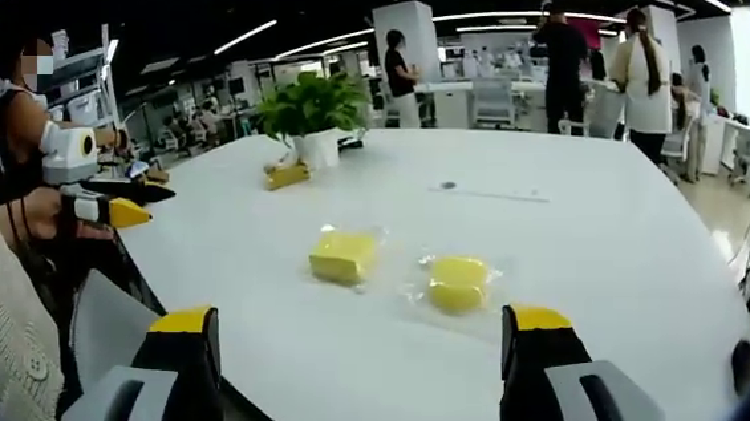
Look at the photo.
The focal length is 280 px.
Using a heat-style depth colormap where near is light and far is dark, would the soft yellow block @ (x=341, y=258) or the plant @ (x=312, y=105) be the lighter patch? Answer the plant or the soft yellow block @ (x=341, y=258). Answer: the soft yellow block
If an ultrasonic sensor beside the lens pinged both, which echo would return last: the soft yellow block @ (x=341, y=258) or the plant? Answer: the plant
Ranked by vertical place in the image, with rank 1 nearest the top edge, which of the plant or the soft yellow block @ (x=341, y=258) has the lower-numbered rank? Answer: the plant
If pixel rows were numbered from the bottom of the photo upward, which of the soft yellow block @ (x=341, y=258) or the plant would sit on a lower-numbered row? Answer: the soft yellow block
